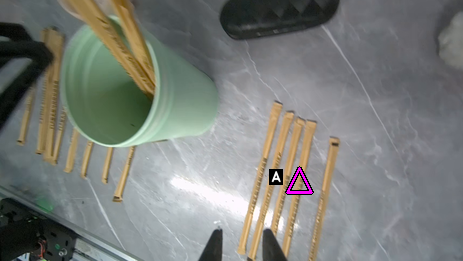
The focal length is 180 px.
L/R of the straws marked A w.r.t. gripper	right
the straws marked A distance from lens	28 centimeters
